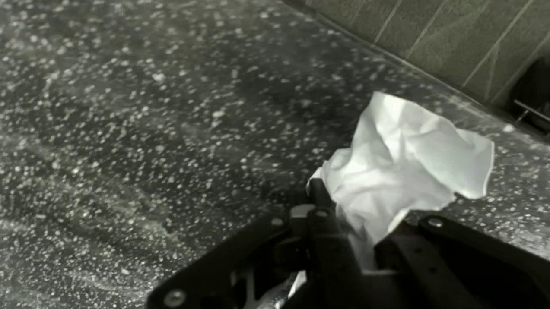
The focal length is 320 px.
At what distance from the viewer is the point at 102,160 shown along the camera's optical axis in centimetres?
17.9

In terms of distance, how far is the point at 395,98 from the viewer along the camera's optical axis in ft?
0.437

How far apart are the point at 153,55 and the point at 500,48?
1064 mm

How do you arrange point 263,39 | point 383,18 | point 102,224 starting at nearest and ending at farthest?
point 263,39
point 102,224
point 383,18

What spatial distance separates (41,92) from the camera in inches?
6.46

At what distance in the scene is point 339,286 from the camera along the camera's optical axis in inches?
3.13

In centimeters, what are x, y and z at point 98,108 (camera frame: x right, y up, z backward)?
(-9.1, 2.4, -16.5)

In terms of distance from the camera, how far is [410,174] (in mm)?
127

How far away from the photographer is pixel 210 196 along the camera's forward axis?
18.3cm

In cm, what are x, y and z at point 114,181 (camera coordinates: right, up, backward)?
(-9.3, -1.5, -18.5)

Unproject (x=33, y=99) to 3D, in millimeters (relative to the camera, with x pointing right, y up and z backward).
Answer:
(-126, 29, -166)

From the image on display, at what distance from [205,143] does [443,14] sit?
95.9 cm

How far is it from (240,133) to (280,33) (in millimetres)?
52

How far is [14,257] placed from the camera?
22.4 cm

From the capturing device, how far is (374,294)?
84 millimetres

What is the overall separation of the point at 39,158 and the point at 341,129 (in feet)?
0.562

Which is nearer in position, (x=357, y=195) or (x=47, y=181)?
(x=357, y=195)

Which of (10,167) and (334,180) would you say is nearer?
(334,180)

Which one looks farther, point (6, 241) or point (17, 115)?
point (6, 241)

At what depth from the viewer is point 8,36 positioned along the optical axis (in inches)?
6.01

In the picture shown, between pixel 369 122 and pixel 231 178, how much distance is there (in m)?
0.080

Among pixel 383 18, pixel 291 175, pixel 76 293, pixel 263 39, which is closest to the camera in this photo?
pixel 263 39

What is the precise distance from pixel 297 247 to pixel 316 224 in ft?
0.053
